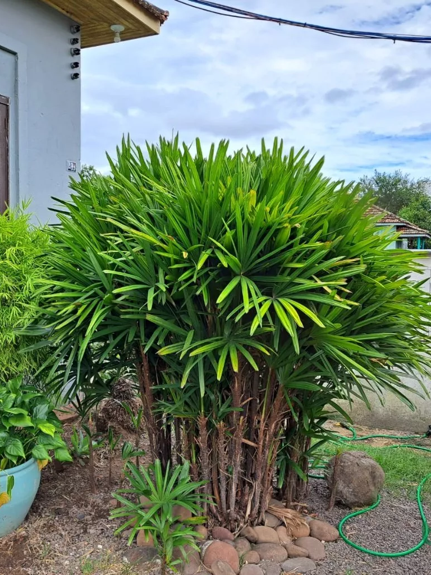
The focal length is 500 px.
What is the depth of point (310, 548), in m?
2.754
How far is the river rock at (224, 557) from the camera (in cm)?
254.5
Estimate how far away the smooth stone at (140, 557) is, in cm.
262.3
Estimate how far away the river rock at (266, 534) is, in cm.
277.0
